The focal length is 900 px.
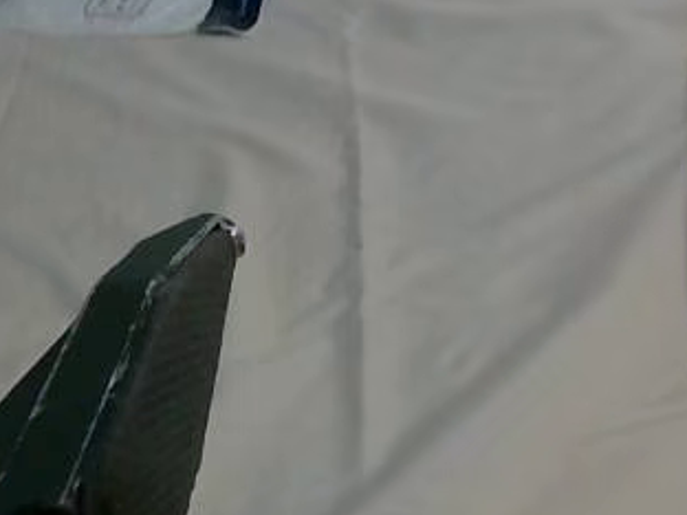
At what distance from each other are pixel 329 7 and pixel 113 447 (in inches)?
24.43

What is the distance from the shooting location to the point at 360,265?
471mm

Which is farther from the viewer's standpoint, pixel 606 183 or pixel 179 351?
pixel 606 183

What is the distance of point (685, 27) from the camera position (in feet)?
1.84

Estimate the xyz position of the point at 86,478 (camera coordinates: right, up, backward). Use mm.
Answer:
(-19, -16, -72)

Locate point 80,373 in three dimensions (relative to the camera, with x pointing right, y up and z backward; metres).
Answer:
(-0.022, -0.009, -0.079)

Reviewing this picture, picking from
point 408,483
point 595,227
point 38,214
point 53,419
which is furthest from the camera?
point 38,214

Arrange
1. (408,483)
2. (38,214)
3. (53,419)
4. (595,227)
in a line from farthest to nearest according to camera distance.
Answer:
(38,214)
(595,227)
(408,483)
(53,419)

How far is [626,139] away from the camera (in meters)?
0.49

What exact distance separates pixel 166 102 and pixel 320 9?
139mm

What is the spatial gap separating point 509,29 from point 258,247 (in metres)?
0.24

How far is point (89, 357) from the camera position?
3.18 inches

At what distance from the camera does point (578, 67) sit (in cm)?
54.6

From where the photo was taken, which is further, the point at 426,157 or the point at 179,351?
the point at 426,157

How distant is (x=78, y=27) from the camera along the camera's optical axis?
0.69m

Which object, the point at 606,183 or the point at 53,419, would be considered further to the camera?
the point at 606,183

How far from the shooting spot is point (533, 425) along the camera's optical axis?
377 millimetres

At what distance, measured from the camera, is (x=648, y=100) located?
50.5 centimetres

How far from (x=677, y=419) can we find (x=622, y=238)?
0.345 ft

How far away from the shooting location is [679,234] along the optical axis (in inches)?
16.74

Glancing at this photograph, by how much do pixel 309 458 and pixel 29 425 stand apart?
1.083ft

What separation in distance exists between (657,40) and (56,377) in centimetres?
54.5

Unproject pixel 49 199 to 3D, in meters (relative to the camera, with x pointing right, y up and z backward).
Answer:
(-0.179, 0.037, -0.565)
